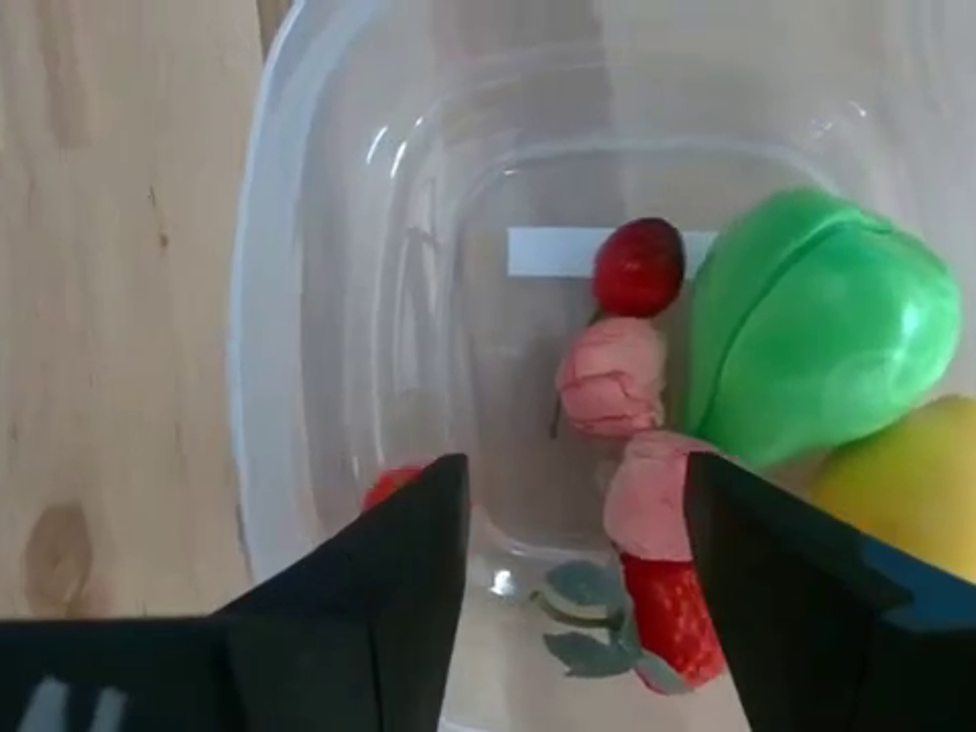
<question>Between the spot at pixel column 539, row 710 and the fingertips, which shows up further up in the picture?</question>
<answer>The fingertips.</answer>
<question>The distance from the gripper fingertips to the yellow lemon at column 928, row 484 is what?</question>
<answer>66 mm.</answer>
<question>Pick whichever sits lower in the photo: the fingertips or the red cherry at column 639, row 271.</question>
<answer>The fingertips.</answer>
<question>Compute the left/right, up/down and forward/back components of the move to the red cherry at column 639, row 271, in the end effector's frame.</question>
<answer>13 mm right, 27 mm up, 40 mm forward.</answer>
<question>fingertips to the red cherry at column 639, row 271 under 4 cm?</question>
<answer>No.</answer>
